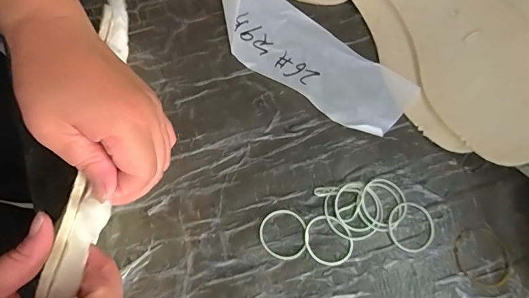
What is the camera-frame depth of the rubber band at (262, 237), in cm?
32.6
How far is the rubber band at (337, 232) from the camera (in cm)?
32.5
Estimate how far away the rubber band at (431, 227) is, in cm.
33.0
